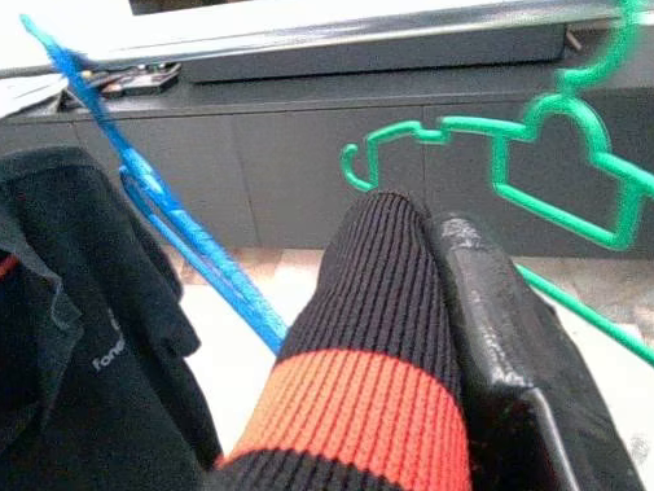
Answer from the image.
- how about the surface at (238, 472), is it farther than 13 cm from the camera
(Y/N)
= N
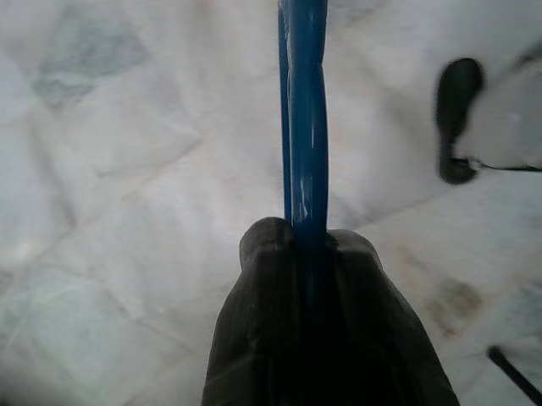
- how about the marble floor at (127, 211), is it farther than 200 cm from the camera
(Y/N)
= N
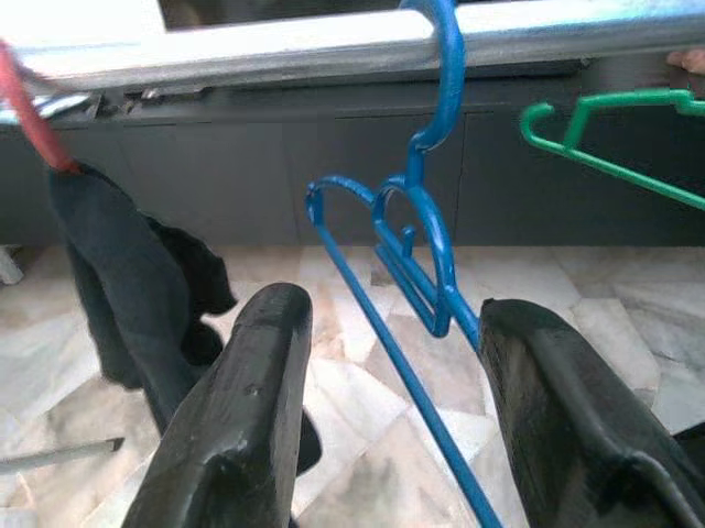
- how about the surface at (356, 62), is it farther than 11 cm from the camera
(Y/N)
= Y
